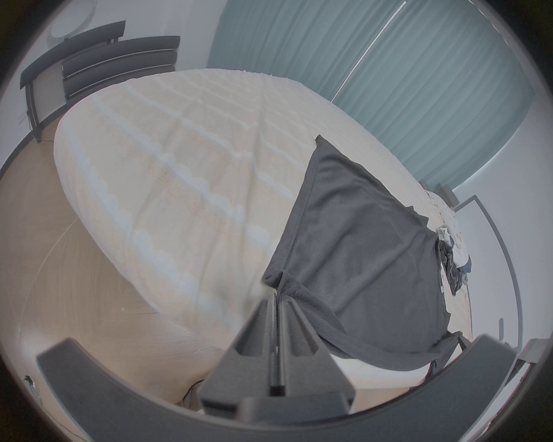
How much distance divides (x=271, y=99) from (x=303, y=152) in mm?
274

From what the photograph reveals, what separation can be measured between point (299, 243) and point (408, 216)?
1.314 feet

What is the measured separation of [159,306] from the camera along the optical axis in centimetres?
10.6

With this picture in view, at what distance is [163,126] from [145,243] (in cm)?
17.4

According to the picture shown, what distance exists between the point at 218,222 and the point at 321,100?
3.594ft

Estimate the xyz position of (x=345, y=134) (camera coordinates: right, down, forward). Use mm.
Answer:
(271, -336, 503)

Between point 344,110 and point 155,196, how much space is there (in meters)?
1.689

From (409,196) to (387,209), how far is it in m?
0.437

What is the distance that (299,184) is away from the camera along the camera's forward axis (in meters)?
0.212

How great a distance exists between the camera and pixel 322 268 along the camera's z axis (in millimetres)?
147

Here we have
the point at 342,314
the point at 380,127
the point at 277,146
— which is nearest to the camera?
the point at 342,314

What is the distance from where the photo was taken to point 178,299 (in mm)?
99

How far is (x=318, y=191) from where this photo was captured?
205mm

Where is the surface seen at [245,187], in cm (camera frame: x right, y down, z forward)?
(-3.4, -3.7, 16.3)

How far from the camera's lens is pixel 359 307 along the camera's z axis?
0.141 m

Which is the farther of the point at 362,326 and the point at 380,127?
the point at 380,127

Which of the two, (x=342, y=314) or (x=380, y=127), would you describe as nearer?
(x=342, y=314)

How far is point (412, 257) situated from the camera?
243 millimetres

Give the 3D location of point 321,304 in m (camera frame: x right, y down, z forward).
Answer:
(0.040, 0.073, 0.118)

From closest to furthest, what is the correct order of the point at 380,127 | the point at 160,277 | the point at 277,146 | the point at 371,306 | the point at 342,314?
the point at 160,277
the point at 342,314
the point at 371,306
the point at 277,146
the point at 380,127

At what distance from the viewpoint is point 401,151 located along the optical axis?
3.849ft

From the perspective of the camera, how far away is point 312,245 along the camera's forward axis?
0.498 ft

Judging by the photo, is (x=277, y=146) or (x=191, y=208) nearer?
(x=191, y=208)
